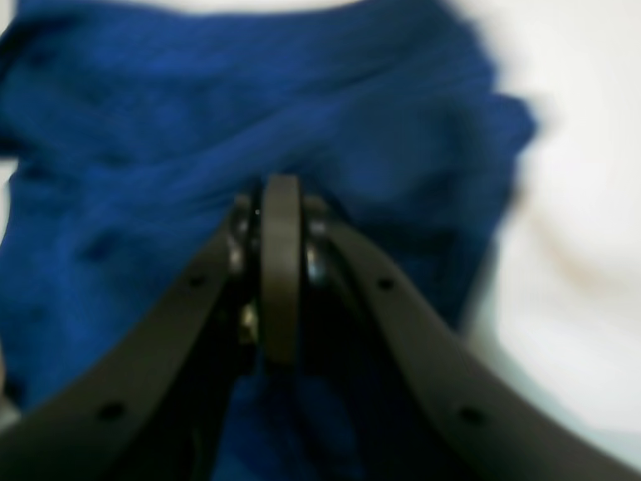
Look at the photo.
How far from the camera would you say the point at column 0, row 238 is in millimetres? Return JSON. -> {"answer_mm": 235}
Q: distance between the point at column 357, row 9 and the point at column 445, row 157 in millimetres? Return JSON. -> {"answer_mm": 59}
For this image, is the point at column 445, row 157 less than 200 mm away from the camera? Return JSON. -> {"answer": true}
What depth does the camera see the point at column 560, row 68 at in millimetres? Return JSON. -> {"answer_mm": 142}
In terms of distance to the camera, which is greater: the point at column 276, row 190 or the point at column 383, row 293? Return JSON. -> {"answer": "point at column 276, row 190"}
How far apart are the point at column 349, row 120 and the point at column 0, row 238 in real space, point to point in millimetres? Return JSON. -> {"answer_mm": 206}
